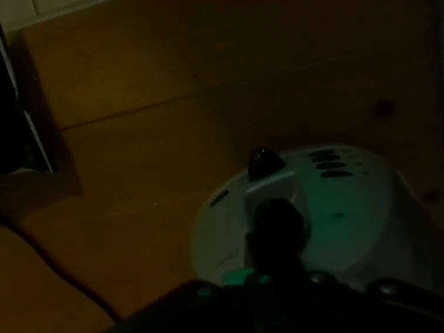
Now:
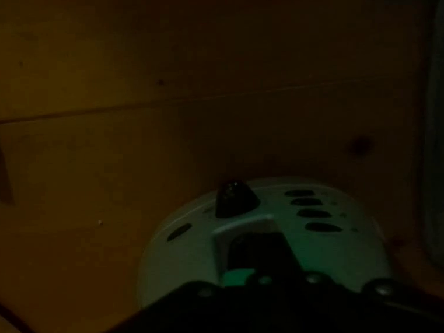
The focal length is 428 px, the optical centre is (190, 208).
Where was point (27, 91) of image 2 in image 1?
[86, 99]
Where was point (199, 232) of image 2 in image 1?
[234, 195]
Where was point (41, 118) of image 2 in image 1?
[99, 120]
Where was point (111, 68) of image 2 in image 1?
[152, 70]
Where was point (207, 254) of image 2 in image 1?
[240, 209]
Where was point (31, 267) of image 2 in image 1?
[103, 249]
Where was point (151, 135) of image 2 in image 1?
[192, 123]
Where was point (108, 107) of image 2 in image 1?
[152, 104]
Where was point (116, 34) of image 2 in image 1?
[153, 41]
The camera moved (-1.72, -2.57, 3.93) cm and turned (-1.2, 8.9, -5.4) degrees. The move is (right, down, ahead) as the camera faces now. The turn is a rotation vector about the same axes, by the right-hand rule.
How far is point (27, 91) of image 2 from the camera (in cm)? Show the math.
Same point in image 1: (86, 99)
Lens distortion: small
With the camera's turn undone = (86, 99) rotated by (1.2, -8.9, 5.4) degrees = (24, 71)
Parallax in y = 71 - 91 = -20 px
Pixels from centre = 71 - 208 = -137 px
Depth = (focal length * move down - pixels from centre * move ahead) / parallax = (428 * (-2.57) - (-137) * 3.93) / (-20) = (-1099.96 - (-538.41)) / (-20) = -561.55 / (-20) = 28.1 cm
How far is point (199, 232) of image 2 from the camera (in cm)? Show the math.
Same point in image 1: (234, 195)
Lens distortion: small
With the camera's turn undone = (234, 195) rotated by (1.2, -8.9, 5.4) degrees = (169, 187)
Parallax in y = 187 - 232 = -45 px
Pixels from centre = 187 - 208 = -21 px
Depth = (focal length * move down - pixels from centre * move ahead) / parallax = (428 * (-2.57) - (-21) * 3.93) / (-45) = (-1099.96 - (-82.53)) / (-45) = -1017.43 / (-45) = 22.6 cm
